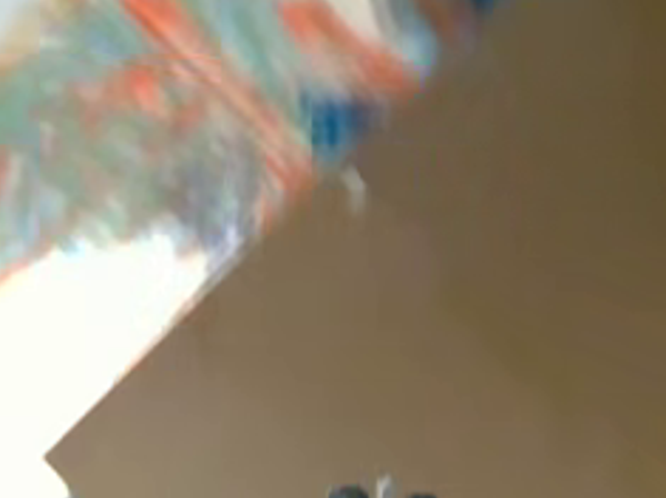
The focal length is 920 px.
<question>How far does the camera sit from the spot at [395, 261]? A rough figure will do. Write numbers in words.</question>
<answer>Ninety-one centimetres</answer>
<question>Estimate the camera's range to the spot at [364, 60]. A rough figure will do. Write numbers in words.</question>
<answer>One hundred seventy-seven centimetres</answer>
<question>what depth is the spot at [270, 391] at
A rough figure will do. Write numbers in words.</question>
<answer>Ninety centimetres</answer>
